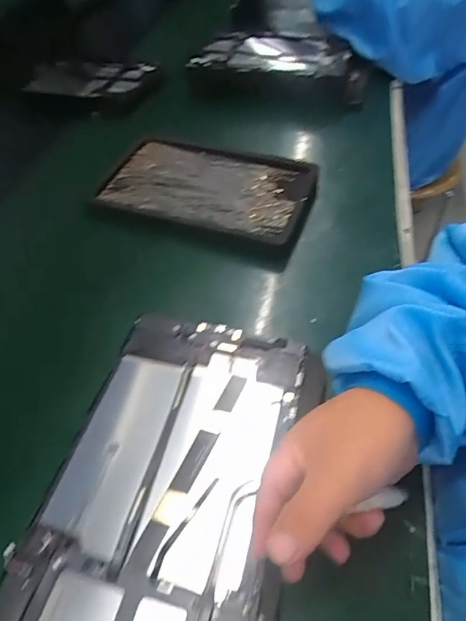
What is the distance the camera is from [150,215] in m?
0.47

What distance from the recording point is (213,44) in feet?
2.27

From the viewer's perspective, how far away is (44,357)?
1.805 ft

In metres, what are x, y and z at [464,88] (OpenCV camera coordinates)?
(0.427, -0.408, 0.778)

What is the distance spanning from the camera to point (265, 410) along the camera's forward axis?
31.0 centimetres

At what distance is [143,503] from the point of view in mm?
271

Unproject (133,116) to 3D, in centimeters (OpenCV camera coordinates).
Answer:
(-16.4, -31.9, 69.4)

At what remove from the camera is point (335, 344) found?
0.937 ft

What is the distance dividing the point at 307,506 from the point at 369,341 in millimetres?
105

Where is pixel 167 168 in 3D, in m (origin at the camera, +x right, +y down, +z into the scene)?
(-0.079, -0.172, 0.511)

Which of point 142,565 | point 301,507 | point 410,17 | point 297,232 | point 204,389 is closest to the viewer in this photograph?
point 301,507

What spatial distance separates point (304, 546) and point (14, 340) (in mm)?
464

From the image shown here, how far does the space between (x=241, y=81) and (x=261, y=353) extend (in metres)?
0.47

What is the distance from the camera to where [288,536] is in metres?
0.21

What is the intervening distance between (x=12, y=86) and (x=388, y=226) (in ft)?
2.19

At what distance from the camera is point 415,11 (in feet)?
2.14

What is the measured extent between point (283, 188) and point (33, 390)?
0.42 metres

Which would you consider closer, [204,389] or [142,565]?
[142,565]

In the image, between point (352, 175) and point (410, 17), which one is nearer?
point (352, 175)

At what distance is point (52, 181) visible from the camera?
2.705ft

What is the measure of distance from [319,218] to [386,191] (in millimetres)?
122

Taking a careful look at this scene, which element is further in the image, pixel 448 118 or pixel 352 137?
pixel 448 118

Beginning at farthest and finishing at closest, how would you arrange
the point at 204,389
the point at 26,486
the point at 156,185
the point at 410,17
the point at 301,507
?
the point at 410,17
the point at 26,486
the point at 156,185
the point at 204,389
the point at 301,507
